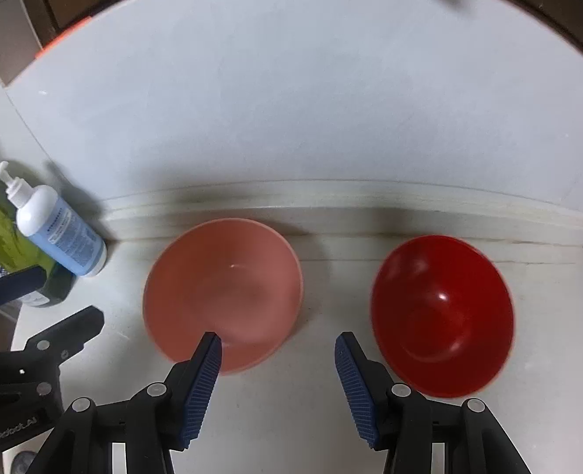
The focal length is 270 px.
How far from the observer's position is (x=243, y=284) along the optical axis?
0.757 feet

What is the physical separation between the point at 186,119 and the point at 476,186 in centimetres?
25.8

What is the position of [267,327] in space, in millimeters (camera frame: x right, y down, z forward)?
(-19, 72, 208)

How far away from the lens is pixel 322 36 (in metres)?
0.125

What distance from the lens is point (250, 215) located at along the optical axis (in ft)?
0.828

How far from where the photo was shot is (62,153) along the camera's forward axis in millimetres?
187

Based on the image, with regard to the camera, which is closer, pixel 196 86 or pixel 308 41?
pixel 308 41

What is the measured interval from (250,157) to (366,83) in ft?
0.354

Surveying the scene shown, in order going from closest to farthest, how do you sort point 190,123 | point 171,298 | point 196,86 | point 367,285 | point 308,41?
point 308,41 < point 196,86 < point 190,123 < point 171,298 < point 367,285

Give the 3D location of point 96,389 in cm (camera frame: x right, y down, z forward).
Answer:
(-20.1, 15.2, 18.9)

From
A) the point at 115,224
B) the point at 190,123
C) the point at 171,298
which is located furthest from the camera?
the point at 115,224

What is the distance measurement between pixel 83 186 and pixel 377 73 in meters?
0.300

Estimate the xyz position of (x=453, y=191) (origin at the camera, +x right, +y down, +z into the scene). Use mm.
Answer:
(153, -46, 219)

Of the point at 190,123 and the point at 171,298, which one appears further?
the point at 171,298

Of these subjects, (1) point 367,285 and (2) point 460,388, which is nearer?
(2) point 460,388

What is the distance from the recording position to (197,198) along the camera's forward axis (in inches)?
9.81

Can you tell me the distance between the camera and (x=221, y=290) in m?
0.231

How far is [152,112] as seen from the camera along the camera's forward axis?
16.8 centimetres

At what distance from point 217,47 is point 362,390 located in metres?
0.189

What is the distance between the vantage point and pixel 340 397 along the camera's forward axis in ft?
0.606

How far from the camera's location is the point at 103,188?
235mm

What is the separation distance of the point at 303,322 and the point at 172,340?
0.110 metres

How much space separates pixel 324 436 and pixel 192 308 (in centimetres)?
15.8
